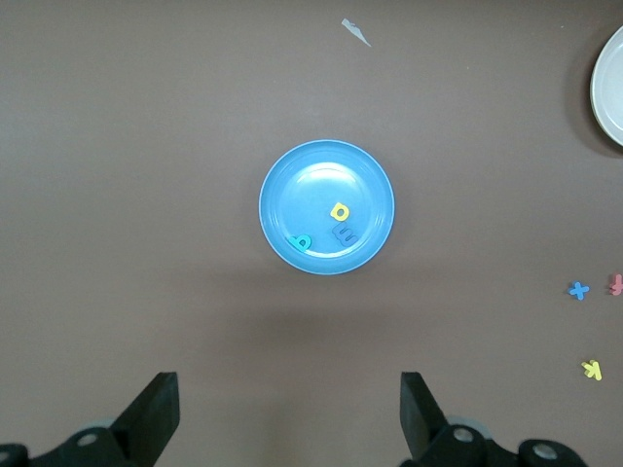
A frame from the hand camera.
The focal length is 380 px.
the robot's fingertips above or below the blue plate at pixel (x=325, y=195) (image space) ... below
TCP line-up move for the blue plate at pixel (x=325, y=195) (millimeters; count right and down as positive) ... [26, -90]
